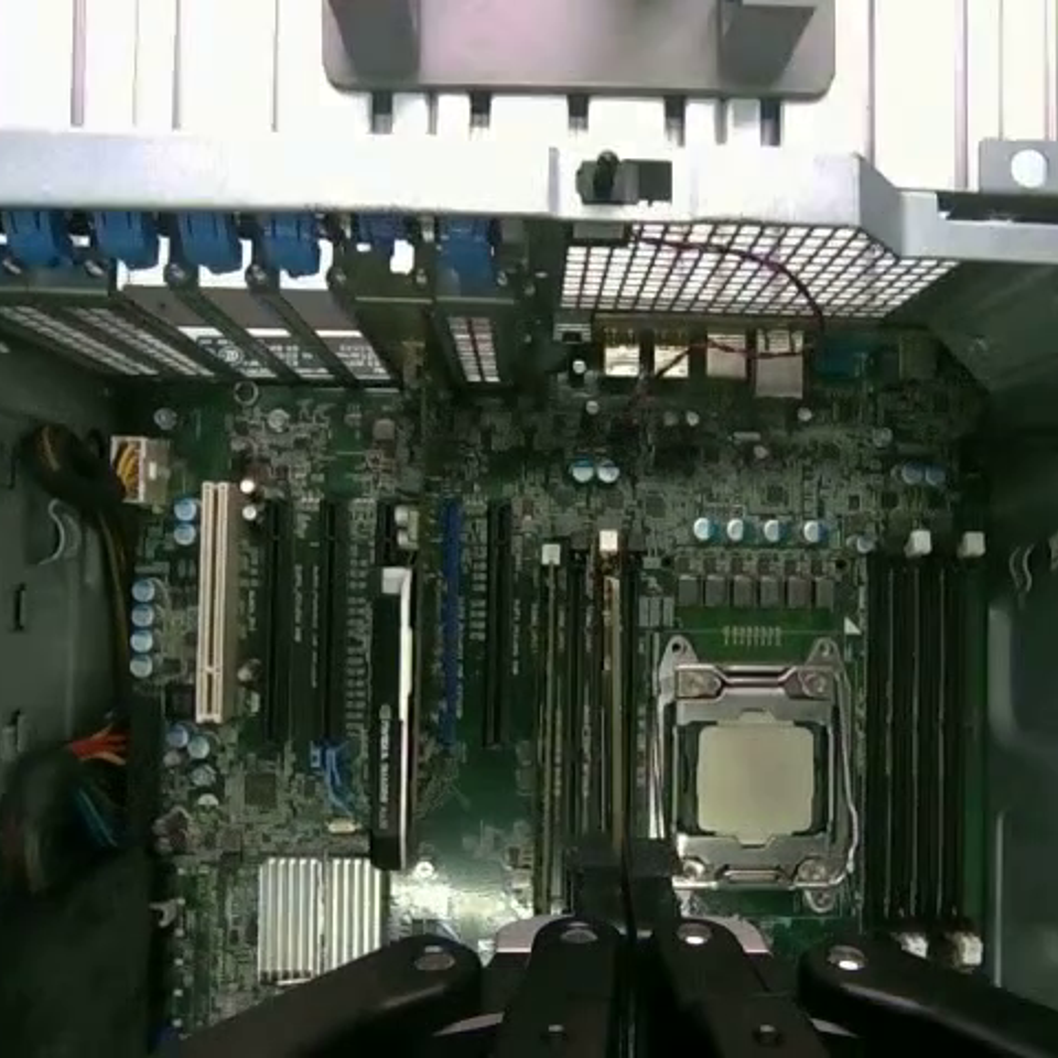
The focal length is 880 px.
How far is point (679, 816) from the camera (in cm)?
32.3
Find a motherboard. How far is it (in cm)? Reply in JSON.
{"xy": [430, 534], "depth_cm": 26.9}
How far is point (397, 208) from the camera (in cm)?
17.9
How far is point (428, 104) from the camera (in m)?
0.352
